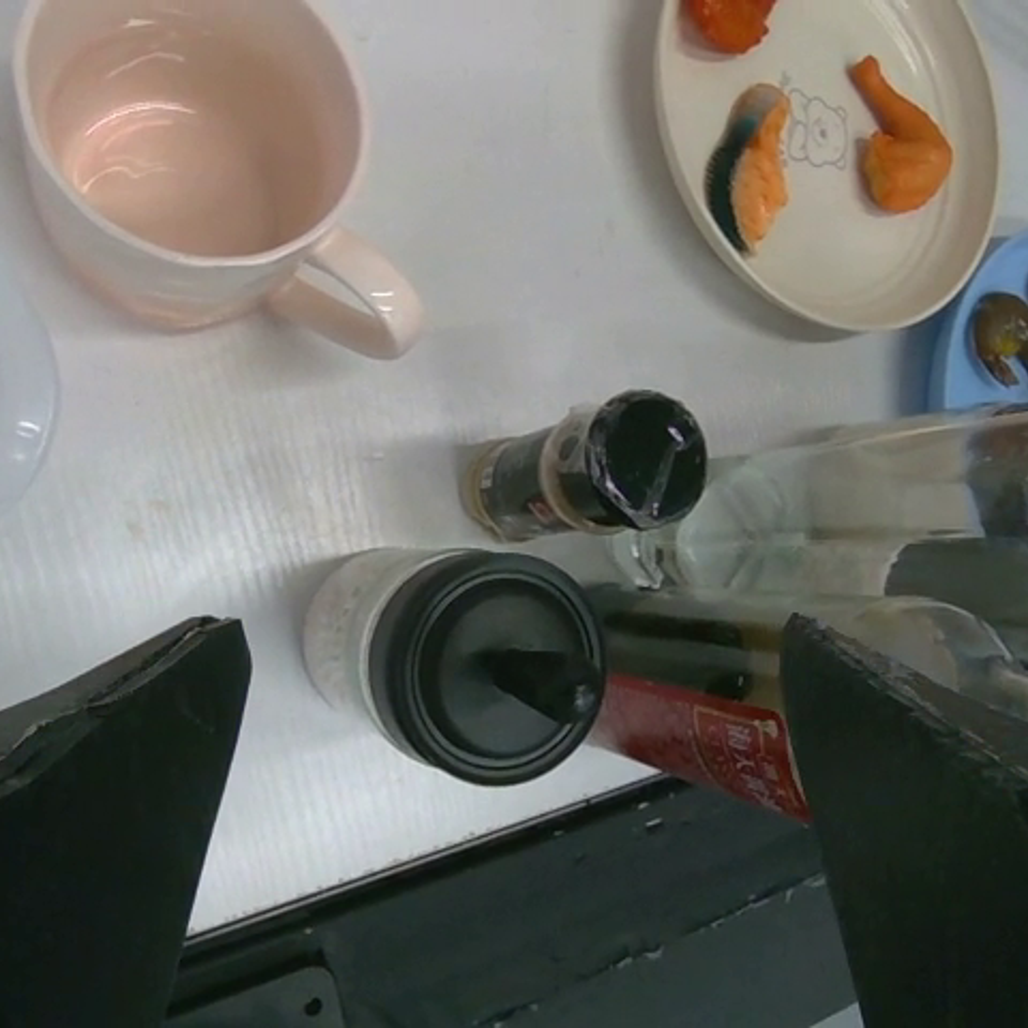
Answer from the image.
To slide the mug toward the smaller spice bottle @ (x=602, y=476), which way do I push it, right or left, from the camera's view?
right
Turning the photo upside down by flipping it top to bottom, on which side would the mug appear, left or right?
left
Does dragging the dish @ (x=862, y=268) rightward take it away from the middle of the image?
yes
